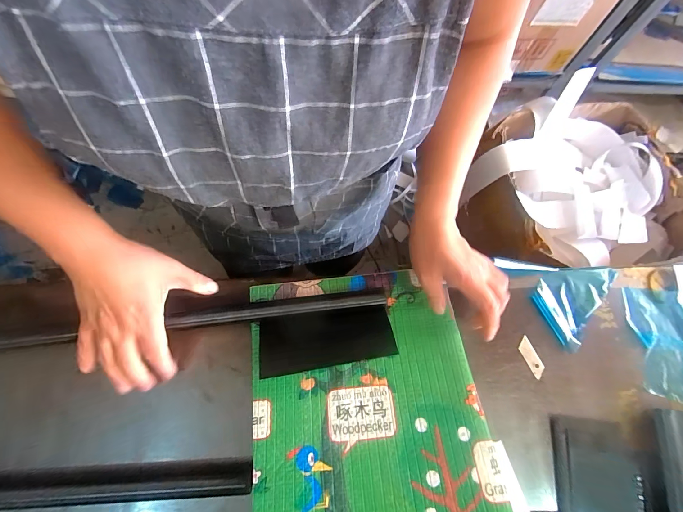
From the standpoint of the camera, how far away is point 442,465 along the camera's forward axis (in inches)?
12.44

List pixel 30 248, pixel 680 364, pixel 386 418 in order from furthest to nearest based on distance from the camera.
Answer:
pixel 30 248 > pixel 680 364 > pixel 386 418

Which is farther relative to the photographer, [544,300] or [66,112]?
[544,300]

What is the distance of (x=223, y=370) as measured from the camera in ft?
1.206

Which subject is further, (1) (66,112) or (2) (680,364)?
(2) (680,364)

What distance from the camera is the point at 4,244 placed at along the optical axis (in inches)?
44.23

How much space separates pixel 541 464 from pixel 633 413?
0.455 feet

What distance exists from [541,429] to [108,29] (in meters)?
0.515

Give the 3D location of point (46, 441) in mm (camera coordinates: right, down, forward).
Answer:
(-314, 197, 334)

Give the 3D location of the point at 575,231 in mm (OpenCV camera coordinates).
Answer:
(608, -63, 806)

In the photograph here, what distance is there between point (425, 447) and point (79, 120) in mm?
389

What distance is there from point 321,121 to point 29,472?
0.448 meters

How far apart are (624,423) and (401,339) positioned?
0.289 metres

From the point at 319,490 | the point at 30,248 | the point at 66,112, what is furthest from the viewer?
the point at 30,248

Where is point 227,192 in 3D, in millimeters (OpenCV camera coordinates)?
(-88, -49, 242)

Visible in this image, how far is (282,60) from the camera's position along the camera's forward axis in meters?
0.160

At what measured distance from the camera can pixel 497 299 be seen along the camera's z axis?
0.336 metres

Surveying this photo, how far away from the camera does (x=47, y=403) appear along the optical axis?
1.150 feet

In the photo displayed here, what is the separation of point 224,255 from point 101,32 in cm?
43.9

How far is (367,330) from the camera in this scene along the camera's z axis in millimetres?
367

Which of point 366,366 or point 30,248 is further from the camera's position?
point 30,248

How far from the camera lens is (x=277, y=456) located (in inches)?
12.44

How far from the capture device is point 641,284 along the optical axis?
44.8cm
